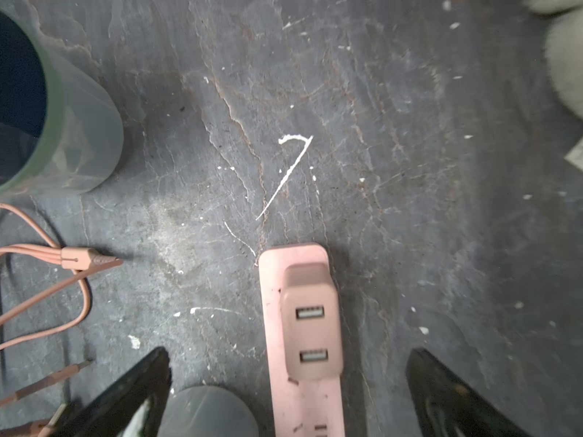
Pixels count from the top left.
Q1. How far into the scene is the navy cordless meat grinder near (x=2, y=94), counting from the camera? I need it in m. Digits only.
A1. 0.106

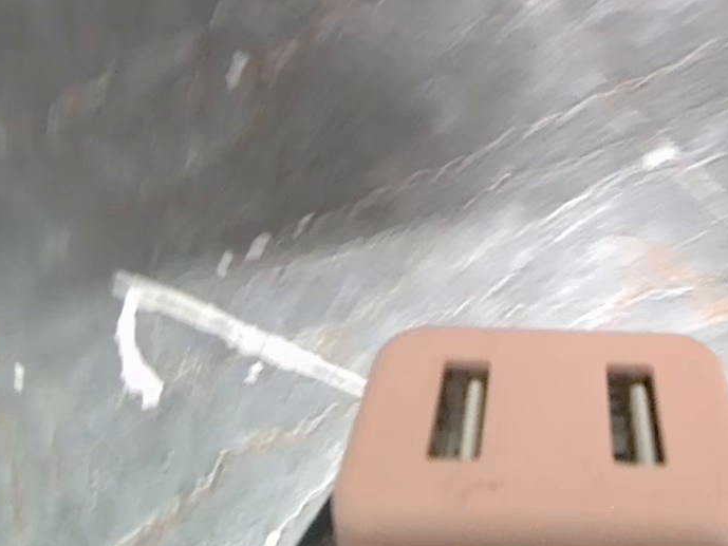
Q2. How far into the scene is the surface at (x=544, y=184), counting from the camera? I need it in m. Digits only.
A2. 0.154

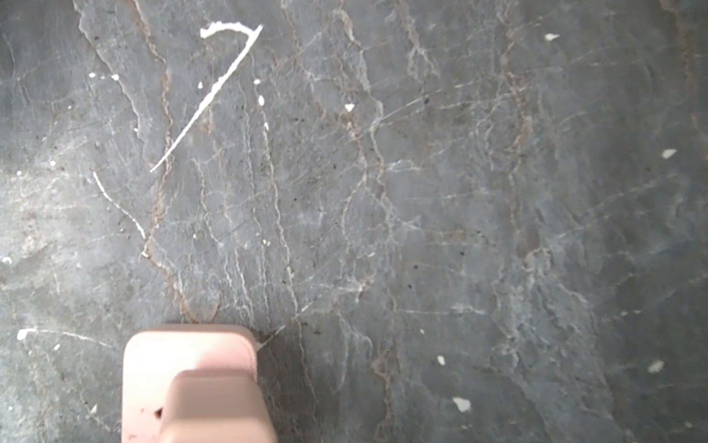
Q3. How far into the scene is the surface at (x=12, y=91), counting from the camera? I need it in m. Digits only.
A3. 0.146

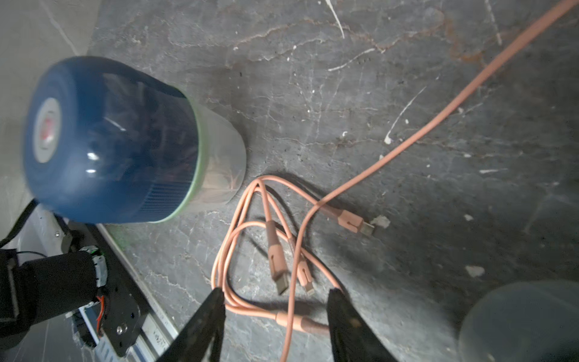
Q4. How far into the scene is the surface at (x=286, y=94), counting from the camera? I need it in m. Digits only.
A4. 0.168

